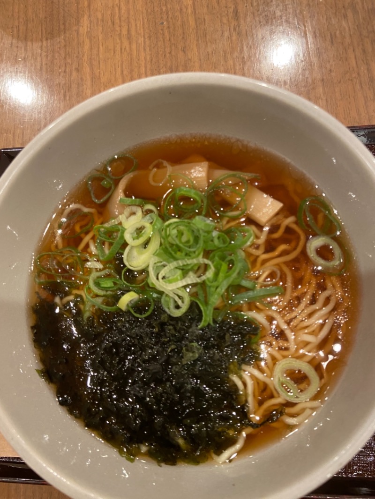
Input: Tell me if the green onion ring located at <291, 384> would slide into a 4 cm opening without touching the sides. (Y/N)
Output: Y
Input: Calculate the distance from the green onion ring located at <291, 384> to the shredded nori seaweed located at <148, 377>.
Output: roughly 7.4 cm
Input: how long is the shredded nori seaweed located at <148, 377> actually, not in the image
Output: Probably 13.0 cm.
